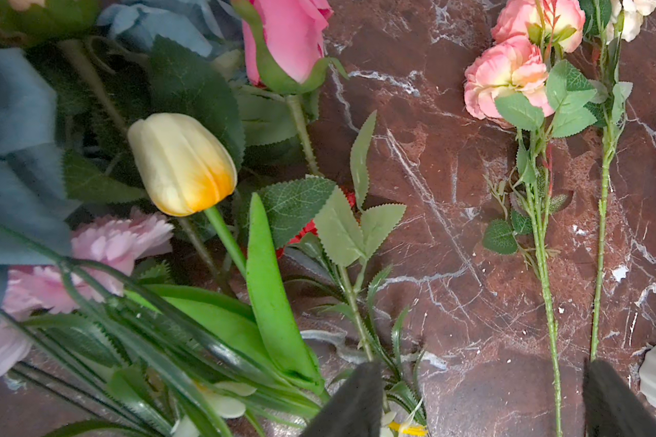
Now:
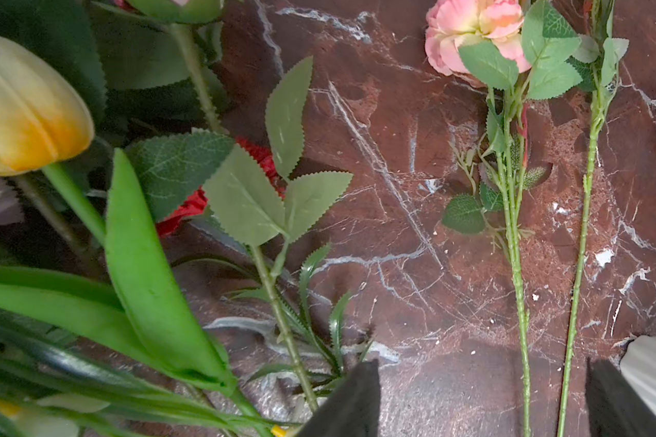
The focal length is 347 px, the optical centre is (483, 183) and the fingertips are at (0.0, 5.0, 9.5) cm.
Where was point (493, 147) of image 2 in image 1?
[523, 179]
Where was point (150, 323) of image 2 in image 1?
[270, 330]
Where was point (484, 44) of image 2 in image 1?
[516, 95]
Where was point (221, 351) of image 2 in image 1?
[313, 356]
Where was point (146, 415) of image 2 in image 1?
[275, 402]
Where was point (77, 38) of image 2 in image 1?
[227, 111]
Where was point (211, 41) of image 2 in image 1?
[309, 105]
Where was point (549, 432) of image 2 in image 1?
[577, 436]
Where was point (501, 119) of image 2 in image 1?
[529, 155]
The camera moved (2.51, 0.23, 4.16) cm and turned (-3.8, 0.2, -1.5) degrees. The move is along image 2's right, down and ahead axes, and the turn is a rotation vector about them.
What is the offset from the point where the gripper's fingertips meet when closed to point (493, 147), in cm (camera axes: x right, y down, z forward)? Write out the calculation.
In image 1: (523, 179)
Lens distortion: small
Without the rotation = (523, 179) rotated by (3.8, -0.2, 1.5) degrees = (522, 157)
Parallax in x = 522 - 493 = 29 px
Pixels from centre = 522 - 483 = 39 px
Depth = (focal length × move right - pixels from centre × move ahead) / parallax = (347 × 2.51 - 39 × 4.16) / 29 = (870.97 - 162.24) / 29 = 708.73 / 29 = 24.4 cm
Right of the camera ≈ 0.7 cm
Down from the camera ≈ -2.3 cm
From the fingertips = (right, down, depth) - fingertips = (0.7, -2.3, 24.4) - (0.0, 5.0, 9.5) = (0.7, -7.3, 14.9) cm
Would closing now pinch that exact spot? no
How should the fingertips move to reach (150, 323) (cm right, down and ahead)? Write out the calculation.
In image 1: (270, 330)
Lens distortion: small
Without the rotation = (270, 330) rotated by (3.8, -0.2, 1.5) degrees = (270, 298)
Parallax in x = 270 - 150 = 120 px
Pixels from centre = 270 - 483 = -213 px
Depth = (focal length × move right - pixels from centre × move ahead) / parallax = (347 × 2.51 - (-213) × 4.16) / 120 = (870.97 - (-886.08)) / 120 = 1757.05 / 120 = 14.6 cm
Right of the camera ≈ -14.1 cm
Down from the camera ≈ 5.6 cm
From the fingertips = (right, down, depth) - fingertips = (-14.1, 5.6, 14.6) - (0.0, 5.0, 9.5) = (-14.1, 0.6, 5.1) cm
Would closing now pinch that exact spot? no
